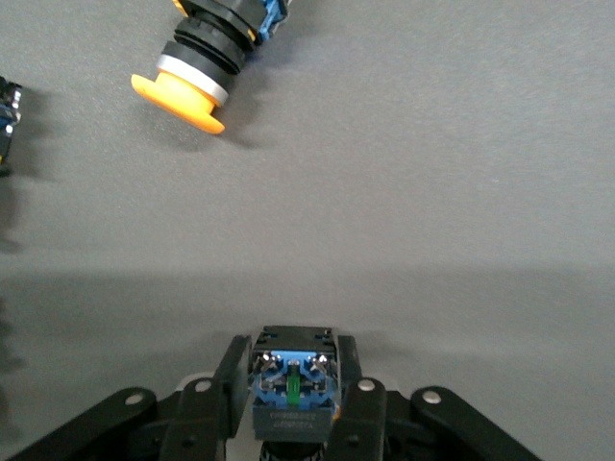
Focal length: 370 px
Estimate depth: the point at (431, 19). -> The depth is 6.5in.
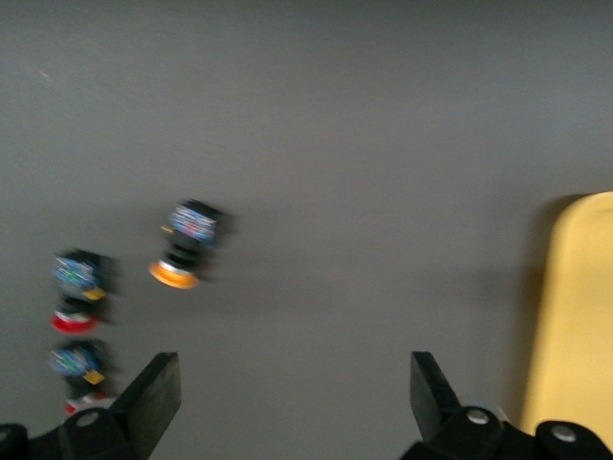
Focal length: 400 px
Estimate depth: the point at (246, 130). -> The depth is 14.2in.
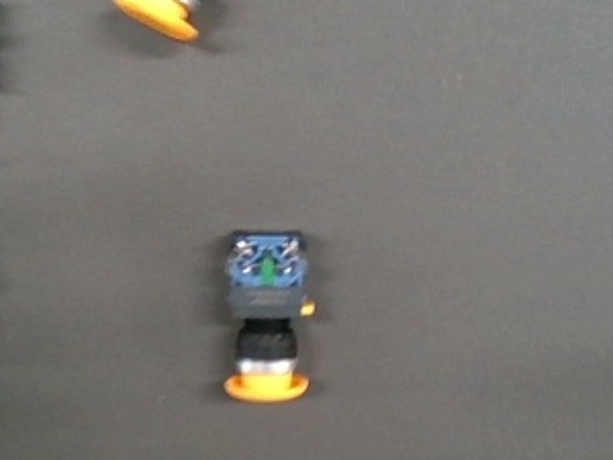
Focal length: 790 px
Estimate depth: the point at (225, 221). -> The depth is 15.3in.
